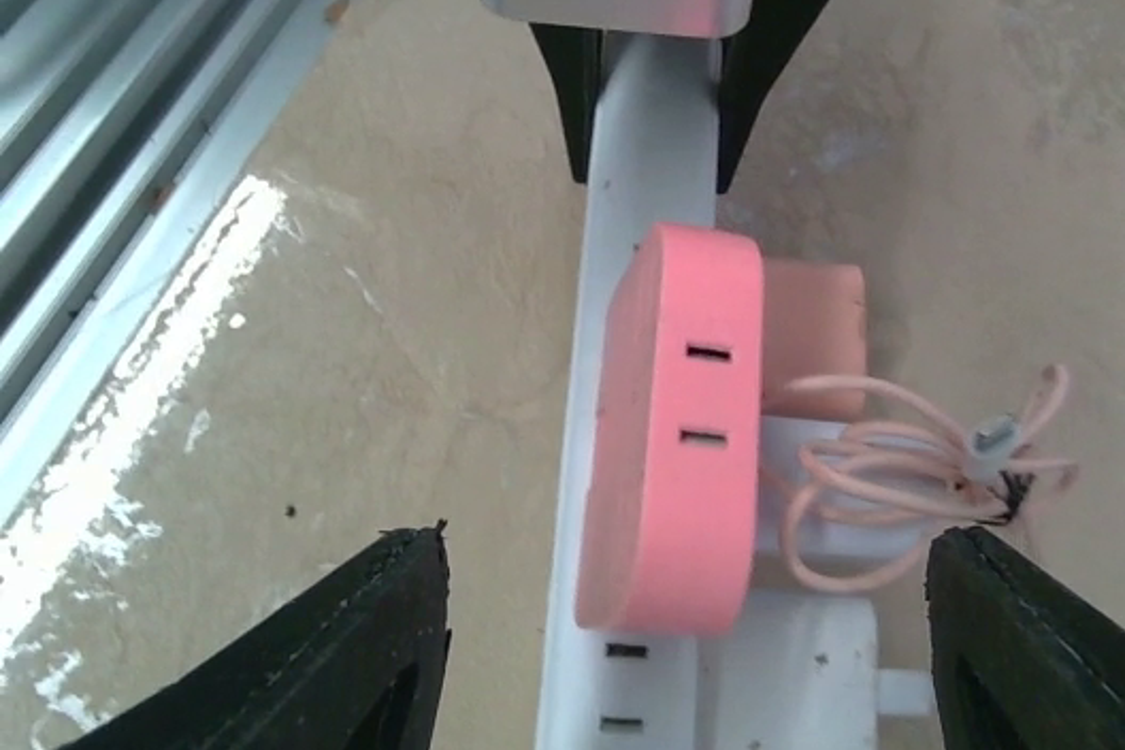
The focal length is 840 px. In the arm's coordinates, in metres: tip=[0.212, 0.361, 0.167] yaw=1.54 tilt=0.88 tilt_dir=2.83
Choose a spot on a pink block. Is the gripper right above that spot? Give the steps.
Pink block: pixel (665, 569)
Spot straight below the gripper: (633, 588)
Offset right in the picture ≈ 0.004 m
Offset up in the picture ≈ 0.002 m
Picture right, in the arm's axes = (cos(yaw), sin(yaw)) = (cos(1.54), sin(1.54)) = (0.031, 1.000)
Picture up, in the arm's axes = (-sin(yaw), cos(yaw)) = (-1.000, 0.031)
Move = offset right · picture right + offset up · picture up = 0.004 · (0.031, 1.000) + 0.002 · (-1.000, 0.031) = (-0.002, 0.004) m
New position = tip + move = (0.212, 0.361) + (-0.002, 0.004) = (0.210, 0.365) m
Length of the move = √((-0.002)² + 0.004²) = 0.004 m
Lined up (within 0.02 m)? 0.004 < 0.02, so yes
